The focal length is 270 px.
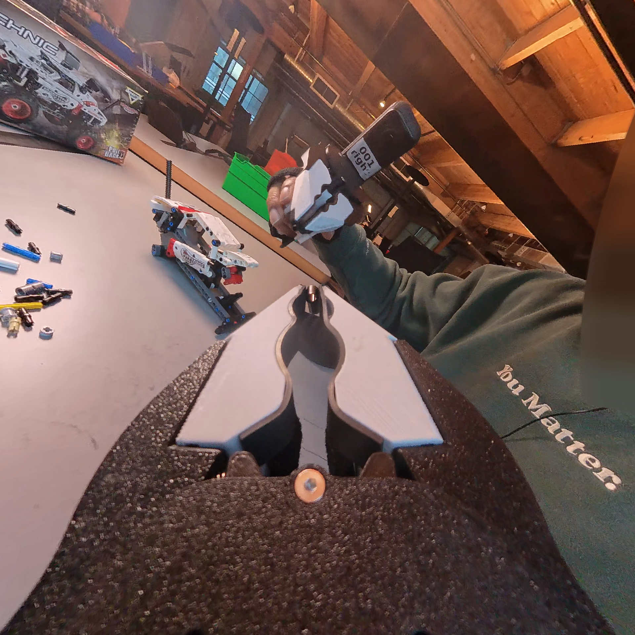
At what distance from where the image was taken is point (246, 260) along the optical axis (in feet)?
1.096

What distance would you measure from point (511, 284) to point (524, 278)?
18 mm

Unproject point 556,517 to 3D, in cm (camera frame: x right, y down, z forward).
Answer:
(18.2, 15.2, 20.3)

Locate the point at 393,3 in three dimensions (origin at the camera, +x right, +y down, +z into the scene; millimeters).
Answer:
(864, -3587, 3047)

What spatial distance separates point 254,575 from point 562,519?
27.5 cm

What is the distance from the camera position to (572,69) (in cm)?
285.2

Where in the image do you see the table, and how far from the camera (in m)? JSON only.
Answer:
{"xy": [103, 360], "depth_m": 0.211}

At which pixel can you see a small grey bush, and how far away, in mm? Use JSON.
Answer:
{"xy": [312, 297], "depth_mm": 135}

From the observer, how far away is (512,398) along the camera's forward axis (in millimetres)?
276

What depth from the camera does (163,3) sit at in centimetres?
332.7

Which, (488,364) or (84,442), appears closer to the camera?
(84,442)

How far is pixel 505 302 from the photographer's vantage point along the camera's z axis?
0.379 metres

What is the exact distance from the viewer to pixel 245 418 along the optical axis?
69 mm

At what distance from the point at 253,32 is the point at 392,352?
21.572 ft

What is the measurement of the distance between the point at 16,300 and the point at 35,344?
0.043 metres

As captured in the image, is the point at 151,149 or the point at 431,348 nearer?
the point at 431,348

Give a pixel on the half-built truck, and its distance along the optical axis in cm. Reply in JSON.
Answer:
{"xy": [201, 256], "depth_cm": 32.6}

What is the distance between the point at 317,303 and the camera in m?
0.136

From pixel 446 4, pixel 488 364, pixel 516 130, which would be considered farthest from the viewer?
pixel 516 130

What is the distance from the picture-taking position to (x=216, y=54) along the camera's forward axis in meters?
4.182
